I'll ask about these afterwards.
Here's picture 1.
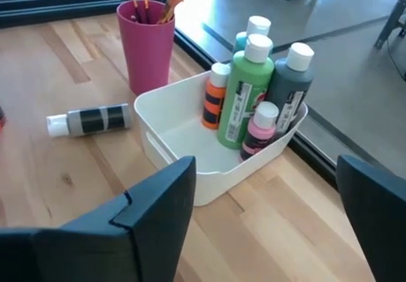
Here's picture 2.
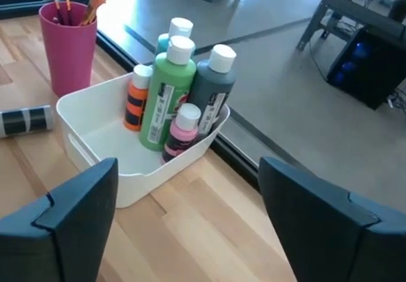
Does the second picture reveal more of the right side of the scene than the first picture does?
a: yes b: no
a
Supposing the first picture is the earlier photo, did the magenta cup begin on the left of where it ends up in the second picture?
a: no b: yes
a
